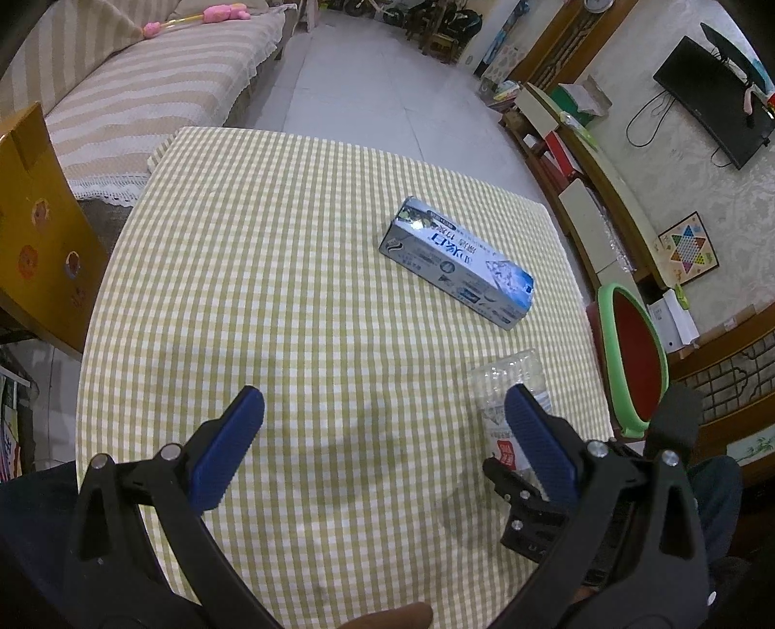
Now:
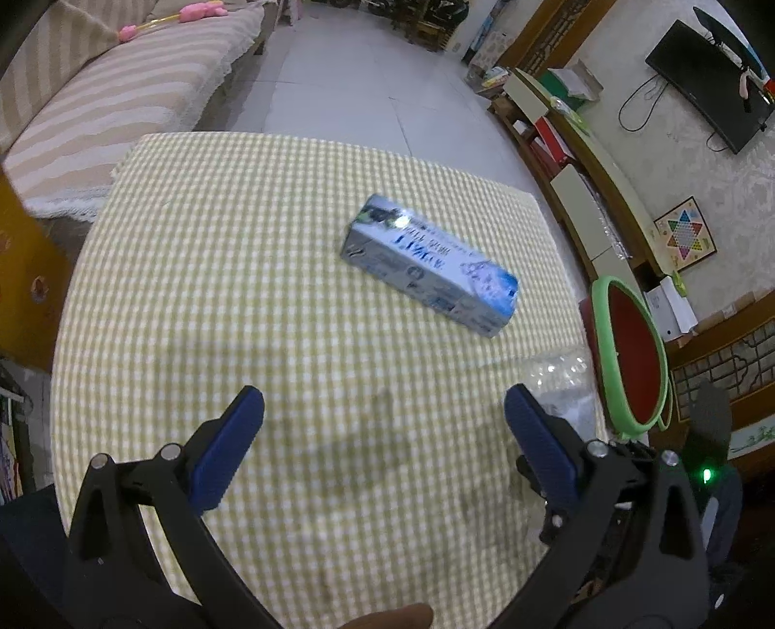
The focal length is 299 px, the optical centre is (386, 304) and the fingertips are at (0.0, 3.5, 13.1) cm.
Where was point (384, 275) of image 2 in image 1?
[419, 268]
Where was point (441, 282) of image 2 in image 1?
[469, 276]
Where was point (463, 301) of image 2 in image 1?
[487, 294]
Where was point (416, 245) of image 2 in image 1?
[448, 243]
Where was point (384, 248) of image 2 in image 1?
[422, 244]
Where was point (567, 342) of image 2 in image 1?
[575, 340]
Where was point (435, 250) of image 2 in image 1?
[464, 248]
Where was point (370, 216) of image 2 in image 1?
[408, 215]
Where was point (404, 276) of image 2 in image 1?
[436, 270]
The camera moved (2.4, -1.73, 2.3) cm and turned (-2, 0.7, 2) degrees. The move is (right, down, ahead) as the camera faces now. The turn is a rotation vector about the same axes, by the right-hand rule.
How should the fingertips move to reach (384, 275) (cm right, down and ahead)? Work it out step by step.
Same point in image 1: (419, 268)
Lens distortion: small
Without the rotation = (419, 268) rotated by (2, -0.7, -2) degrees = (414, 256)
Disparity in x = 414 - 384 = 30 px
Pixels from centre = 414 - 386 = 28 px
Depth = (focal length * move right - pixels from centre * move ahead) / disparity = (299 * 2.4 - 28 * 2.3) / 30 = (717.6 - 64.4) / 30 = 653.2 / 30 = 21.8 cm
Right of the camera = (x - centre x) * depth / focal length = (384 - 386) * 21.8 / 299 = -0.1 cm
Down from the camera = (y - centre y) * depth / focal length = (275 - 304) * 21.8 / 299 = -2.1 cm
Offset = (right, down, depth) - fingertips = (-0.1, -2.1, 21.8) - (0.0, 3.5, 13.1) = (-0.1, -5.6, 8.7) cm
Between the fingers? no
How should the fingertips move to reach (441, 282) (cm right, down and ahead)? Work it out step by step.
Same point in image 1: (469, 276)
Lens distortion: too large to triangulate
Depth ≈ 21.3 cm
Right of the camera = (x - centre x) * depth / focal length = (441 - 386) * 21.3 / 299 = 3.9 cm
Down from the camera = (y - centre y) * depth / focal length = (282 - 304) * 21.3 / 299 = -1.6 cm
Offset = (right, down, depth) - fingertips = (3.9, -1.6, 21.3) - (0.0, 3.5, 13.1) = (3.9, -5.1, 8.2) cm
Between the fingers? no
